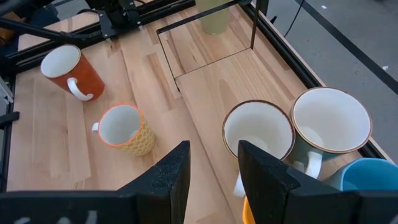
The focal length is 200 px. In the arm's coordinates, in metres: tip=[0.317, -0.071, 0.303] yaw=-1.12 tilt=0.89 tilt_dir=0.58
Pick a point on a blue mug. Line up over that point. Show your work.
Blue mug: at (368, 182)
Spot straight below the gripper: (228, 203)
Error right in the picture ≈ 0.204 m
Error up in the picture ≈ 0.020 m
Picture right, in the arm's axes = (cos(yaw), sin(yaw)) = (cos(-1.12), sin(-1.12)) = (0.436, -0.900)
Picture up, in the arm's axes = (-sin(yaw), cos(yaw)) = (0.900, 0.436)
Move = error right × picture right + error up × picture up = 0.204 × (0.436, -0.900) + 0.020 × (0.900, 0.436) = (0.107, -0.175) m
New position = tip + move = (0.317, -0.071) + (0.107, -0.175) = (0.424, -0.246) m
Distance to move = √(0.107² + (-0.175)²) = 0.205 m
Lined up before moving (within 0.02 m)? 0.205 ≥ 0.02, so no
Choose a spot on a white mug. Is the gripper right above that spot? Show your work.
White mug: at (330, 121)
Spot straight below the gripper: (228, 203)
Error right in the picture ≈ 0.143 m
Error up in the picture ≈ 0.084 m
Picture right, in the arm's axes = (cos(yaw), sin(yaw)) = (cos(-1.12), sin(-1.12)) = (0.436, -0.900)
Picture up, in the arm's axes = (-sin(yaw), cos(yaw)) = (0.900, 0.436)
Move = error right × picture right + error up × picture up = 0.143 × (0.436, -0.900) + 0.084 × (0.900, 0.436) = (0.138, -0.092) m
New position = tip + move = (0.317, -0.071) + (0.138, -0.092) = (0.455, -0.163) m
Distance to move = √(0.138² + (-0.092)²) = 0.166 m
Lined up (within 0.02 m)? 0.166 ≥ 0.02, so no
